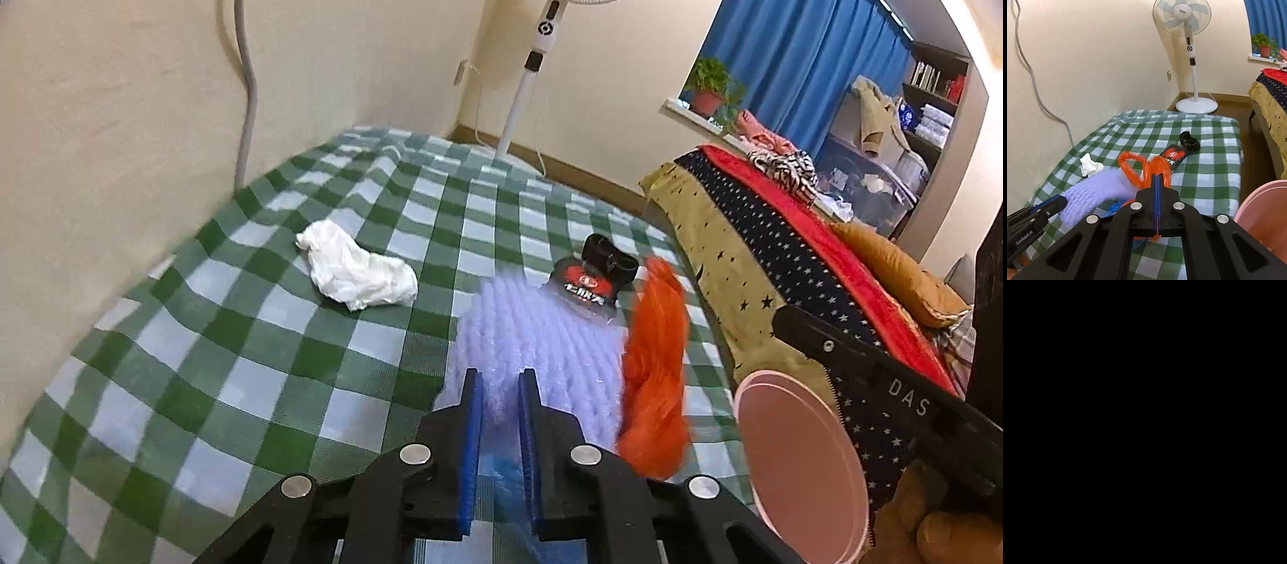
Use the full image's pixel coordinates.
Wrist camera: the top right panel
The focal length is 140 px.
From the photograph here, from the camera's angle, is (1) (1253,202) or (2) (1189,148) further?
(2) (1189,148)

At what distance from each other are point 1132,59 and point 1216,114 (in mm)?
838

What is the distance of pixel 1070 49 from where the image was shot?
35.4 centimetres

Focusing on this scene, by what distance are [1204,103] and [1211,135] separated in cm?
96.0

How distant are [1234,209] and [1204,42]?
1392mm

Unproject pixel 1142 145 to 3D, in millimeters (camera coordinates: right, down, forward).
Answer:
(-12, 16, 388)

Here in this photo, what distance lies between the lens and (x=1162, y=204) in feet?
0.271

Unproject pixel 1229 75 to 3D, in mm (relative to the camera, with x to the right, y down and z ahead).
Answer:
(806, -651, 1114)

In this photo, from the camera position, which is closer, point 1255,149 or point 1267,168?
point 1267,168

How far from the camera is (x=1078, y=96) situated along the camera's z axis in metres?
0.434

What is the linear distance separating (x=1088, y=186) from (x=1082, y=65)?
1.415ft

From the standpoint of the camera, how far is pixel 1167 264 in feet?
0.446

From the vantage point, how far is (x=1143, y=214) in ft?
0.250

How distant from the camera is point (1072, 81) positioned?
1.312 feet

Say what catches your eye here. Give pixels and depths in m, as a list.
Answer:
- green-and-white checked cloth (1211, 177): 0.242 m
- black clip (1188, 140): 0.320 m
- black wrapper (1174, 155): 0.313 m

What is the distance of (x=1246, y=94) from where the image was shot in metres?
1.138

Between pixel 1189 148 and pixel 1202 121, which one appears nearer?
pixel 1189 148

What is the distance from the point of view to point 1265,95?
544 millimetres
